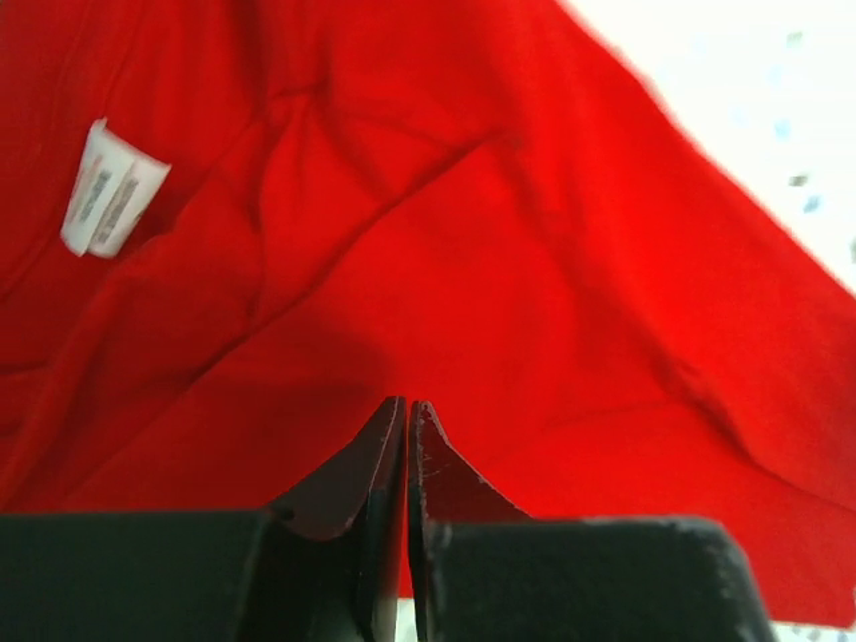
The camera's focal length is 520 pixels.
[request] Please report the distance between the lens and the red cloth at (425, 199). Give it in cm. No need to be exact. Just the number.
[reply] 17
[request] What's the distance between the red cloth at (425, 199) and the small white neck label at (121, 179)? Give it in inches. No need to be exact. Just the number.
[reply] 3
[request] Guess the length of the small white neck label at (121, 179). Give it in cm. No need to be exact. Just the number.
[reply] 3
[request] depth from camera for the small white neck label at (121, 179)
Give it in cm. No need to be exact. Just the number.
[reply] 11
